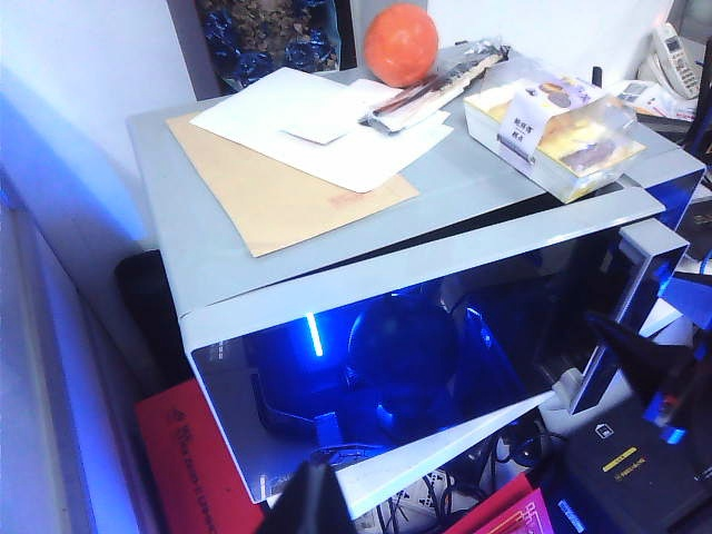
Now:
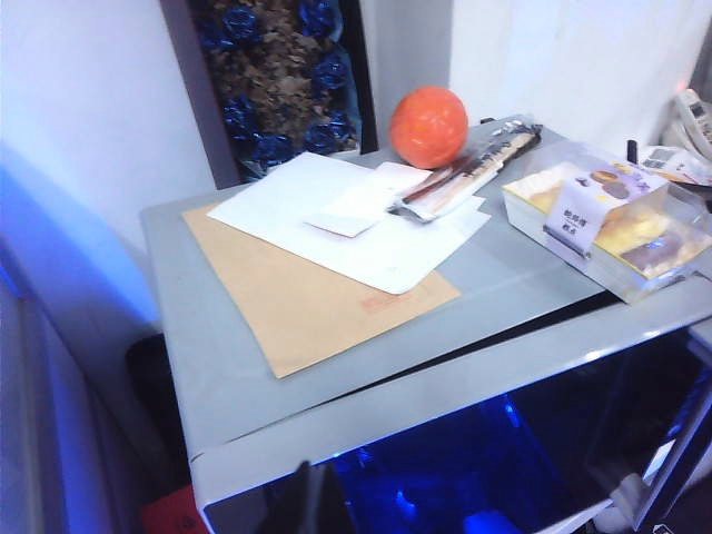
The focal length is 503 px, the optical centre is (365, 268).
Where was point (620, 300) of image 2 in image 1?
[557, 201]
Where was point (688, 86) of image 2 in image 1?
[666, 19]
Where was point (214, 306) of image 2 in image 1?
[197, 200]
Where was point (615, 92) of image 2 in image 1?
[593, 23]
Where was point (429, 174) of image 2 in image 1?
[401, 91]
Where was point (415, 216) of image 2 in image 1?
[384, 127]
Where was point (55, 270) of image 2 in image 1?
[43, 185]
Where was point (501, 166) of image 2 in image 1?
[467, 83]
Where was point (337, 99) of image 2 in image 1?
[318, 18]
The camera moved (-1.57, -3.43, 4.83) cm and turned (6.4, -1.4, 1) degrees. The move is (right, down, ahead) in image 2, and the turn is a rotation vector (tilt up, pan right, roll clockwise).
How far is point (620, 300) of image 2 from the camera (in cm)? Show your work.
Same point in image 1: (557, 201)
Lens distortion: small
Corrected for the turn = (557, 201) rotated by (-6.4, 1.4, -1) degrees = (569, 254)
Disparity in x = 569 − 620 = -51 px
Pixels from centre = 569 − 365 = 204 px
Depth = (focal length × move right − pixels from centre × move ahead) / disparity = (503 × (-1.57) − 204 × 4.83) / (-51) = (-789.71 − 985.32) / (-51) = -1775.03 / (-51) = 34.8 cm
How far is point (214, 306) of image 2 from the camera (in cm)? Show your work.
Same point in image 1: (197, 200)
Lens distortion: small
Corrected for the turn = (197, 200) rotated by (-6.4, 1.4, -1) degrees = (211, 260)
Disparity in y = 260 − 306 = -46 px
Pixels from centre = 260 − 268 = -8 px
Depth = (focal length × move down − pixels from centre × move ahead) / disparity = (503 × (-3.43) − (-8) × 4.83) / (-46) = (-1725.29 − (-38.64)) / (-46) = -1686.65 / (-46) = 36.7 cm
